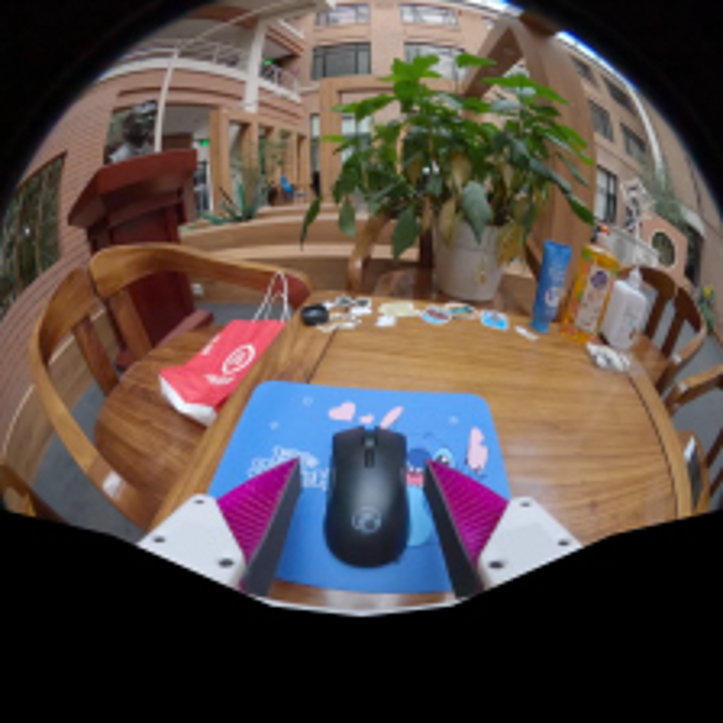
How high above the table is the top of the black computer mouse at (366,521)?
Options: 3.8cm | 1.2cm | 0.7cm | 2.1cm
3.8cm

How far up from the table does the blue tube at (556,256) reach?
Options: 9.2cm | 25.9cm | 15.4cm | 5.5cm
15.4cm

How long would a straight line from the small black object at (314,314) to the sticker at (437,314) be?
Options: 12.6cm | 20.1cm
20.1cm

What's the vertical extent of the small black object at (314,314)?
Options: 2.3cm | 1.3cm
2.3cm

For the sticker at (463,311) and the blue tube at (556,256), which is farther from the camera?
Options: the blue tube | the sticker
the sticker

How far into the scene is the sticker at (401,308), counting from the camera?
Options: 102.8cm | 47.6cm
47.6cm

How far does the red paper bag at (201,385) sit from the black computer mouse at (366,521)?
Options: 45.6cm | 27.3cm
45.6cm

